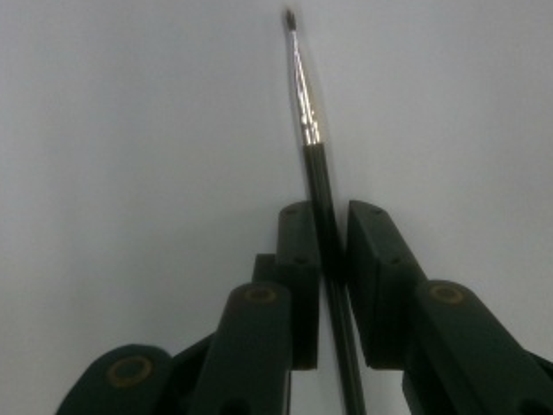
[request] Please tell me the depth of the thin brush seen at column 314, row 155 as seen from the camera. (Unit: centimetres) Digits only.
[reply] 10.8
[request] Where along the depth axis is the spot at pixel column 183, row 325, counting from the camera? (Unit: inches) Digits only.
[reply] 4.6
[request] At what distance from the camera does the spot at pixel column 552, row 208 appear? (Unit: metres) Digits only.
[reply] 0.107
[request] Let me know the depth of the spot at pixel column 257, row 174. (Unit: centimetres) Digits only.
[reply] 11.1
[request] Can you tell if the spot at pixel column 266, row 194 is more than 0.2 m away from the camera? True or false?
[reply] false
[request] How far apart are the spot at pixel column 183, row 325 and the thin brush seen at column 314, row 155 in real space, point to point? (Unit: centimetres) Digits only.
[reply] 6.3
